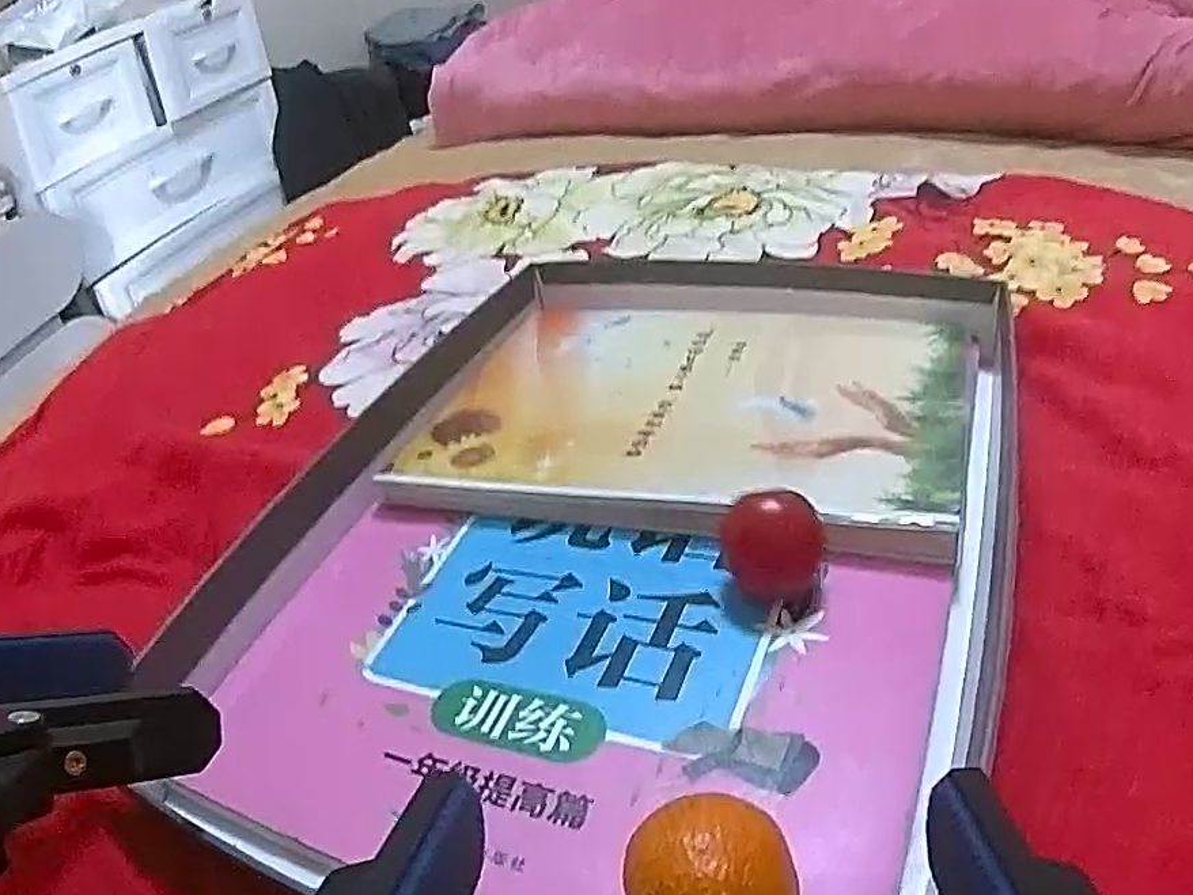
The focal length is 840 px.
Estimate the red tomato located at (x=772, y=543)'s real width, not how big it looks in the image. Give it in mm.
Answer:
29mm.
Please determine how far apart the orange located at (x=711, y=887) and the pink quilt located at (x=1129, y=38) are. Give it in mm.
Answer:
725mm.
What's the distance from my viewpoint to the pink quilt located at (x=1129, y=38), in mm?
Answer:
531mm.
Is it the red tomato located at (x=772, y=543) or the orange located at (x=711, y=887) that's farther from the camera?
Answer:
The red tomato.
